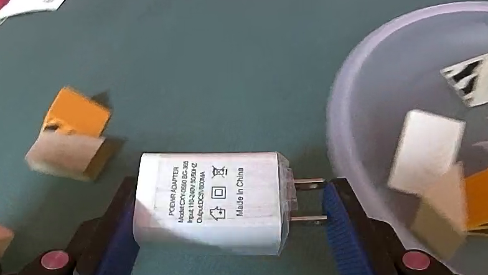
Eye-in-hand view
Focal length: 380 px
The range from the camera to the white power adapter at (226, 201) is 10.2 cm.
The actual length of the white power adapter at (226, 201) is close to 4.6 cm.
